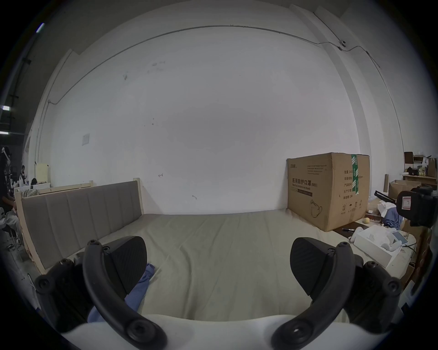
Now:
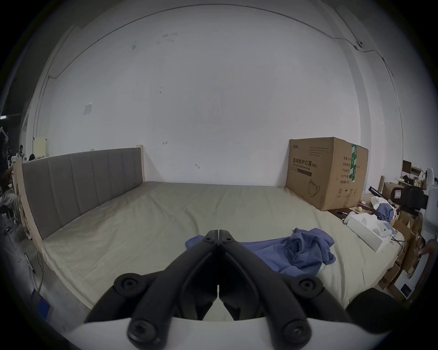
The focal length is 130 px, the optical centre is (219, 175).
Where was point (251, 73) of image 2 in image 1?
[240, 95]
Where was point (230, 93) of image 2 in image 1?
[221, 119]
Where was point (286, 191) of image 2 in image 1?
[288, 213]
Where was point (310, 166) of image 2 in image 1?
[310, 186]
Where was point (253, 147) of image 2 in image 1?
[249, 172]
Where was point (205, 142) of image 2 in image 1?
[200, 172]
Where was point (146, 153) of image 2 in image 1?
[143, 185]
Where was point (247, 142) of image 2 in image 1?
[243, 168]
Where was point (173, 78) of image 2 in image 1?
[164, 109]
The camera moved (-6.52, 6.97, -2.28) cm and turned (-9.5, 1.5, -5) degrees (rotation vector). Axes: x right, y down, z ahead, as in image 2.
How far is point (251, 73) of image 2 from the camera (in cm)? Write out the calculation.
Same point in image 1: (240, 95)
Lens distortion: too large to triangulate
Depth ≈ 103.6 cm
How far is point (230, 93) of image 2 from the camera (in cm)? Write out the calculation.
Same point in image 1: (221, 119)
Lens distortion: too large to triangulate
Depth ≈ 109.4 cm
